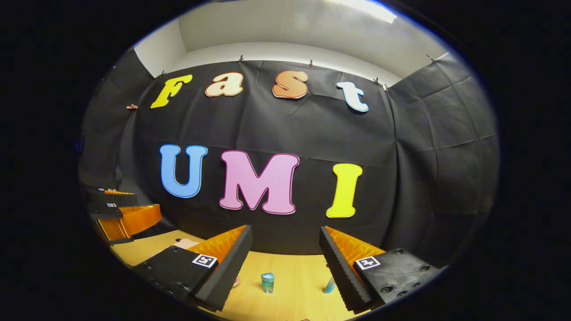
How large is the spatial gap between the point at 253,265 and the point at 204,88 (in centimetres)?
119.6

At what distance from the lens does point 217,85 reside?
70.8 centimetres

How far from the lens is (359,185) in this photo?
0.673m

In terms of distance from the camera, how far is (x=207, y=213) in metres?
0.614

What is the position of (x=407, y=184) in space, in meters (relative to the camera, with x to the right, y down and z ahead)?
(0.742, 0.139, 0.631)

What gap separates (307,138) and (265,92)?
0.408 meters

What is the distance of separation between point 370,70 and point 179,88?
5.575 feet

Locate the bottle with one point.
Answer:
(267,282)

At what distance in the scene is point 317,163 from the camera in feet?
2.189

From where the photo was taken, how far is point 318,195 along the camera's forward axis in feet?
2.131

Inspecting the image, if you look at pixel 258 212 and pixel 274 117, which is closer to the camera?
pixel 258 212

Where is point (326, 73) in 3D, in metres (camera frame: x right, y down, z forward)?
(0.299, -0.775, 0.833)

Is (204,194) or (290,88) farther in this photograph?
(290,88)

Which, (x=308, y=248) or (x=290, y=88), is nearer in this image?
(x=308, y=248)

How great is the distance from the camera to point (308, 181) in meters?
0.652

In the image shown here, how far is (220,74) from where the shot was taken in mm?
728

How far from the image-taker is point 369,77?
933mm

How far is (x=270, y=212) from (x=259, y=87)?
2.623ft
